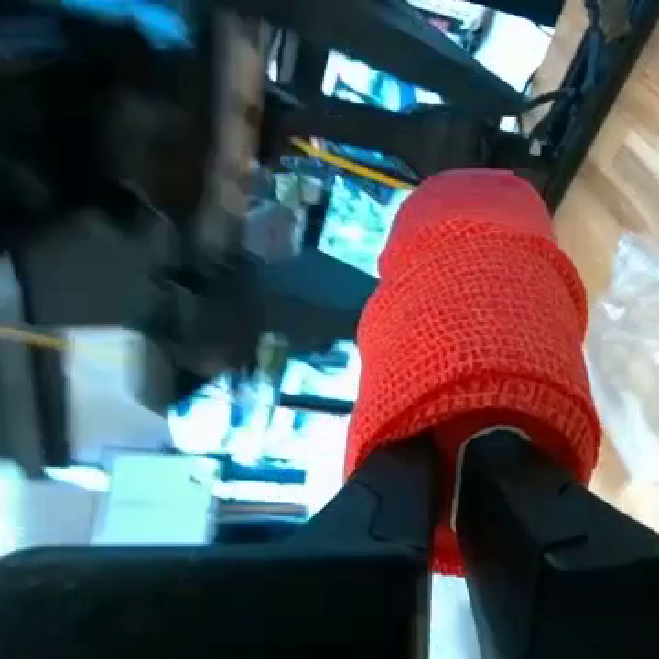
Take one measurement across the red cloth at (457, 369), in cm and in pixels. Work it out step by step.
Actual span ≈ 4.0 cm
Opposite edges: (362, 361), (587, 382)
Span in the image = √((587 - 362)² + (382 - 361)²) = 226 px
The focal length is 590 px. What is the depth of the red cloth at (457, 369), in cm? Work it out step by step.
Depth = focal length × actual span / span in the image = 590 × 4.0 / 226 = 10.4 cm
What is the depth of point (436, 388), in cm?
9.2
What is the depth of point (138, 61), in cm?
15.2
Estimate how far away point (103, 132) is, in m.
0.16
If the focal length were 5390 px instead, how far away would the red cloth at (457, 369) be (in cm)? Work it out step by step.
Depth = focal length × actual span / span in the image = 5390 × 4.0 / 226 = 95.4 cm
